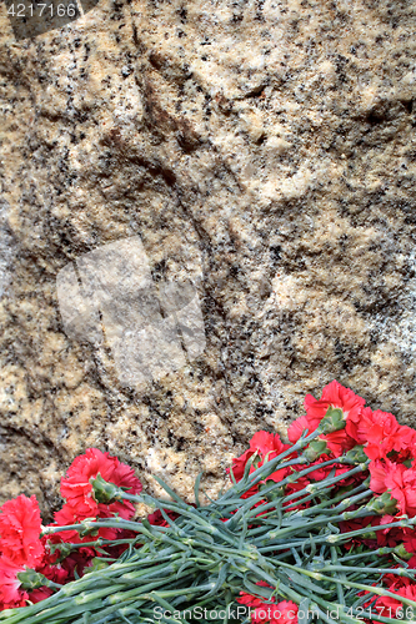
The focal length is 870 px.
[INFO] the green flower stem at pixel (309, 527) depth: 69 cm.
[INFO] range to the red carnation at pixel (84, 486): 72 cm.
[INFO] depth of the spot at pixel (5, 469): 94 cm.
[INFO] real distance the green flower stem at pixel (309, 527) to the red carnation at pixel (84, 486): 19 cm.
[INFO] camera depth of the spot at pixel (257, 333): 79 cm.
